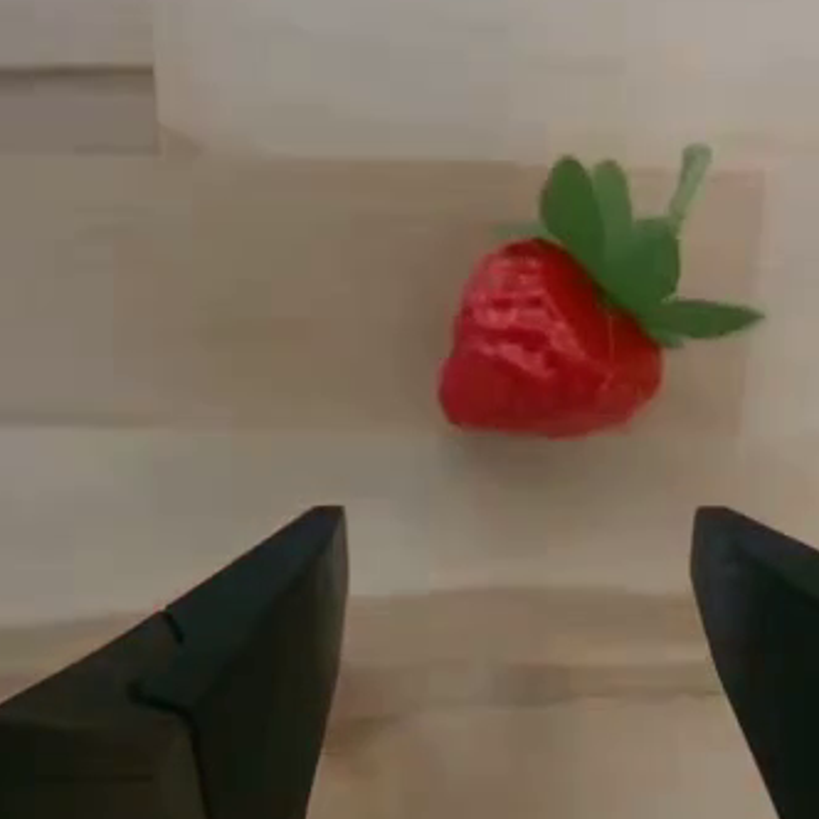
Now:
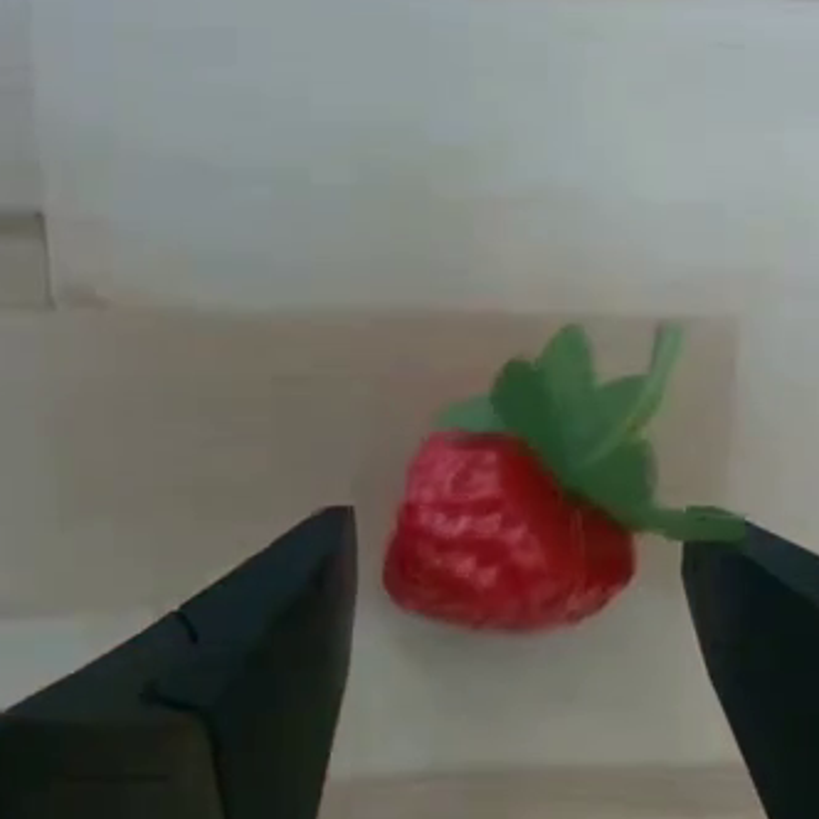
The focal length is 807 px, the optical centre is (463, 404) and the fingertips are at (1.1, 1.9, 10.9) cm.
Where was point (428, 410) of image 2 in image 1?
[481, 240]
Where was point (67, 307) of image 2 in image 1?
[174, 153]
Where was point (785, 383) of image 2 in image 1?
[808, 237]
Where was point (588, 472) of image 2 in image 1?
[615, 264]
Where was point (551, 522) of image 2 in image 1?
[588, 316]
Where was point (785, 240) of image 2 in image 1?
[810, 104]
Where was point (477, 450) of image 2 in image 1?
[522, 253]
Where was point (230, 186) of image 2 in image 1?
[315, 49]
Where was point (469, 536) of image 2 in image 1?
[517, 327]
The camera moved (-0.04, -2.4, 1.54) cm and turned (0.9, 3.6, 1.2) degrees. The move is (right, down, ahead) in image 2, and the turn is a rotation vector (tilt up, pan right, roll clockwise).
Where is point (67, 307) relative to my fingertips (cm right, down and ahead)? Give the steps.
Match in image 1: (174, 153)
Lens distortion: small
Corrected for the turn = (174, 153) rotated by (-0.9, -3.6, -1.2) degrees = (112, 167)
Parallax in y = 167 − 307 = -140 px
Pixels from centre = 167 − 404 = -237 px
Depth = (focal length × move down − pixels from centre × move ahead) ÷ parallax = (807 × (-2.4) − (-237) × 1.54) ÷ (-140) = (-1936.8 − (-364.98)) ÷ (-140) = -1571.82 ÷ (-140) = 11.2 cm
Right of the camera = (x − centre x) × depth ÷ focal length = (67 − 463) × 11.2 ÷ 807 = -5.5 cm
Down from the camera = (y − centre y) × depth ÷ focal length = (307 − 404) × 11.2 ÷ 807 = -1.3 cm
From the fingertips = (right, down, depth) − fingertips = (-5.5, -1.3, 11.2) − (1.1, 1.9, 10.9) = (-6.6, -3.2, 0.3) cm
Between the fingers? no
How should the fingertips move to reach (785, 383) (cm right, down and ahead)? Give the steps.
Match in image 1: (808, 237)
Lens distortion: small
Corrected for the turn = (808, 237) rotated by (-0.9, -3.6, -1.2) degrees = (745, 248)
Parallax in y = 248 − 383 = -135 px
Pixels from centre = 248 − 404 = -156 px
Depth = (focal length × move down − pixels from centre × move ahead) ÷ parallax = (807 × (-2.4) − (-156) × 1.54) ÷ (-135) = (-1936.8 − (-240.24)) ÷ (-135) = -1696.56 ÷ (-135) = 12.6 cm
Right of the camera = (x − centre x) × depth ÷ focal length = (785 − 463) × 12.6 ÷ 807 = 5.0 cm
Down from the camera = (y − centre y) × depth ÷ focal length = (383 − 404) × 12.6 ÷ 807 = -0.3 cm
From the fingertips = (right, down, depth) − fingertips = (5.0, -0.3, 12.6) − (1.1, 1.9, 10.9) = (3.9, -2.2, 1.7) cm
Between the fingers? no
